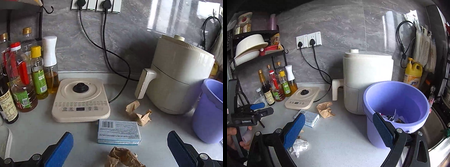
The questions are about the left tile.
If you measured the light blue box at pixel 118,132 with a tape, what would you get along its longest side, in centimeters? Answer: Approx. 10.6 cm
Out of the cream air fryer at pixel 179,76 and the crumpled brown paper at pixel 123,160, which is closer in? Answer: The crumpled brown paper
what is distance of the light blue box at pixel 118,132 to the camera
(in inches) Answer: Approx. 11.2 in
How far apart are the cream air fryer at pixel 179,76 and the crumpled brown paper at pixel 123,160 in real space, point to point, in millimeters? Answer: Approx. 279 mm
